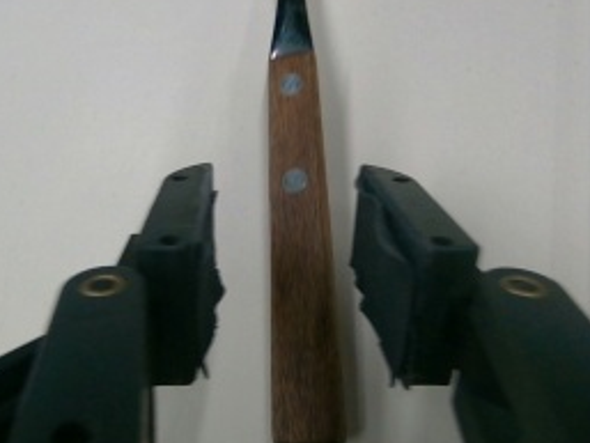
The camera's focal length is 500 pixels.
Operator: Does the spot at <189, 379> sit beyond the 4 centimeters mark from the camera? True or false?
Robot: True
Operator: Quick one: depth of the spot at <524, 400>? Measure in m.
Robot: 0.061 meters
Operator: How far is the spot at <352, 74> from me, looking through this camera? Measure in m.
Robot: 0.148 meters
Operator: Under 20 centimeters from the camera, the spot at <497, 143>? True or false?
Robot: True
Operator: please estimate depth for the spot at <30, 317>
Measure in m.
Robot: 0.140 meters
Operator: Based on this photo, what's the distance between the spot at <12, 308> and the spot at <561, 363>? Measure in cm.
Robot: 14.2 centimeters
